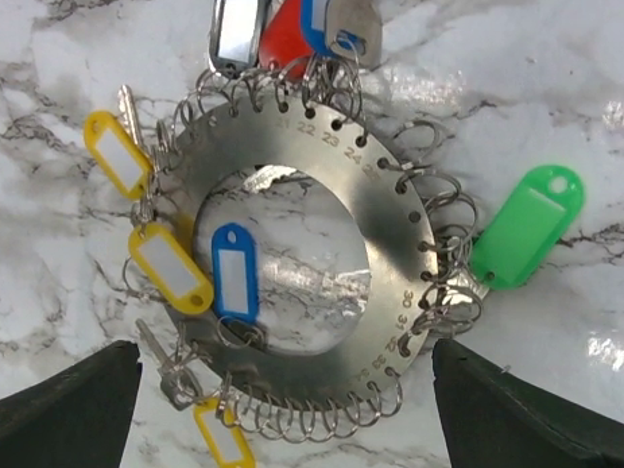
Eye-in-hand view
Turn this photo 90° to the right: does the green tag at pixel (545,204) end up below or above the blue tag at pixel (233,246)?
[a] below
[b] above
[a]
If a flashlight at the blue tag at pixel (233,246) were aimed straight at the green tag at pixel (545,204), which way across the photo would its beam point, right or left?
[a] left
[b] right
[b]
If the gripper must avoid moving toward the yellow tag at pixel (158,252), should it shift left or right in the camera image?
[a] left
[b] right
[b]
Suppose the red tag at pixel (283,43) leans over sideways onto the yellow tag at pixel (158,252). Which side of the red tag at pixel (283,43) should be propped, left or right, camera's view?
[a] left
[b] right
[a]
